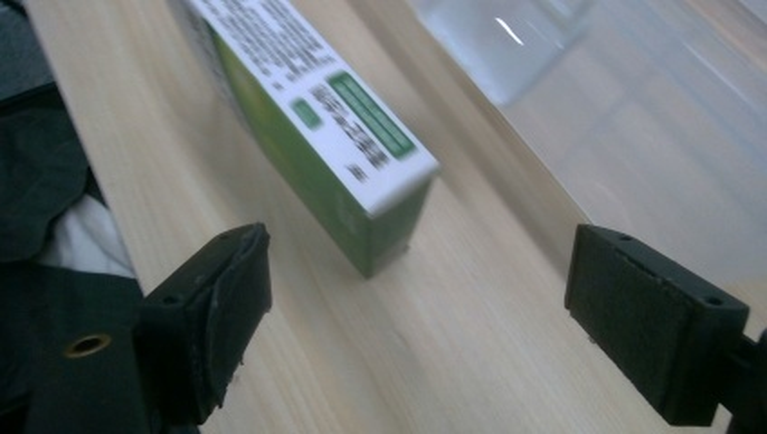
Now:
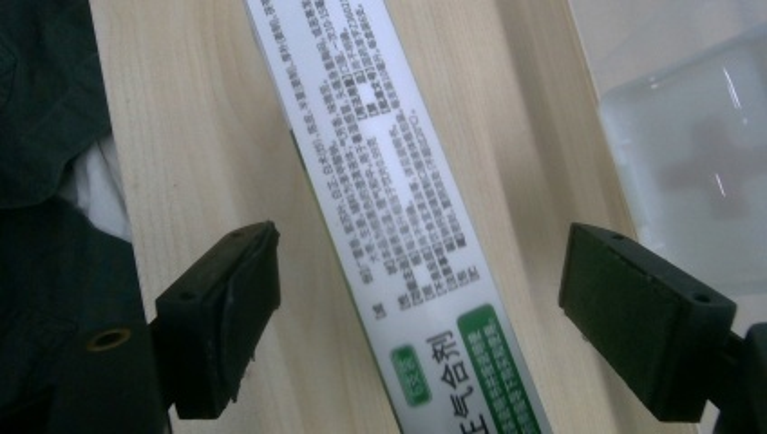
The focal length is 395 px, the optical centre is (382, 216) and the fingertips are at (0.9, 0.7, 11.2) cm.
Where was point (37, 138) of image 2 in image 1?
[18, 212]
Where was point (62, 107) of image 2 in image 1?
[38, 187]
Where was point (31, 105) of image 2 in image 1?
[11, 192]
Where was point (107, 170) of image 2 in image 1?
[85, 228]
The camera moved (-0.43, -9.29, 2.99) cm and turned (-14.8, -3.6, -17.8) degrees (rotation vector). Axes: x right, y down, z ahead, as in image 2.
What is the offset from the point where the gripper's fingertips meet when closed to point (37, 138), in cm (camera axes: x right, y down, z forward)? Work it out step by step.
Match in image 1: (18, 212)
Lens distortion: small
Corrected for the turn = (18, 212) rotated by (14.8, 3.6, 17.8) degrees = (71, 0)
Disparity in y = 0 − 138 = -138 px
Pixels from centre = 0 − 216 = -216 px
Depth = (focal length × move down − pixels from centre × move ahead) / disparity = (395 × (-9.29) − (-216) × 2.99) / (-138) = (-3669.55 − (-645.84)) / (-138) = -3023.71 / (-138) = 21.9 cm
Right of the camera ≈ -19.4 cm
Down from the camera ≈ -4.4 cm
From the fingertips = (right, down, depth) − fingertips = (-19.4, -4.4, 21.9) − (0.9, 0.7, 11.2) = (-20.3, -5.1, 10.7) cm
Would the fingertips close on that exact spot? no
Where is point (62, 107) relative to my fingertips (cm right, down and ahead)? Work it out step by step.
Match in image 1: (38, 187)
Lens distortion: small
Corrected for the turn = (38, 187) rotated by (14.8, 3.6, 17.8) degrees = (93, -21)
Disparity in y = -21 − 107 = -128 px
Pixels from centre = -21 − 216 = -237 px
Depth = (focal length × move down − pixels from centre × move ahead) / disparity = (395 × (-9.29) − (-237) × 2.99) / (-128) = (-3669.55 − (-708.63)) / (-128) = -2960.92 / (-128) = 23.1 cm
Right of the camera ≈ -19.0 cm
Down from the camera ≈ -6.5 cm
From the fingertips = (right, down, depth) − fingertips = (-19.0, -6.5, 23.1) − (0.9, 0.7, 11.2) = (-19.9, -7.2, 11.9) cm
Would the fingertips close on that exact spot? no
